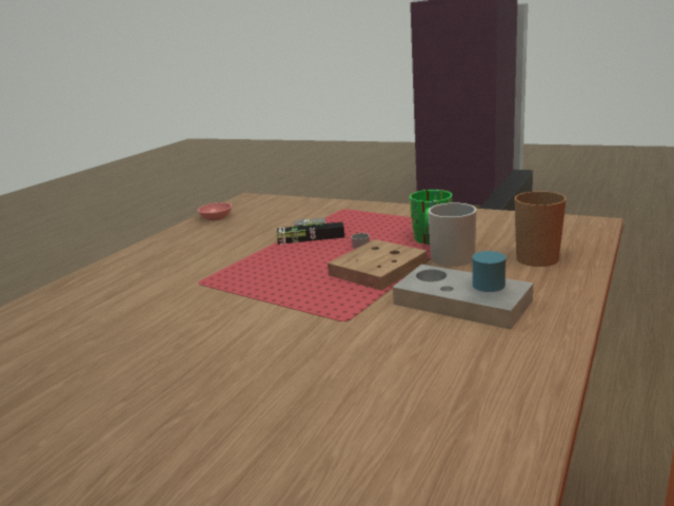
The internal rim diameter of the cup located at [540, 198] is 3.0 inches.
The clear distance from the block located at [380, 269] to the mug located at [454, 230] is 0.4 inches.
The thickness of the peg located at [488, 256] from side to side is 1.9 inches.
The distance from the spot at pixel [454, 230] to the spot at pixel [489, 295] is 7.2 inches.
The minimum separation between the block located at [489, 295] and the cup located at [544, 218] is 4.9 inches.
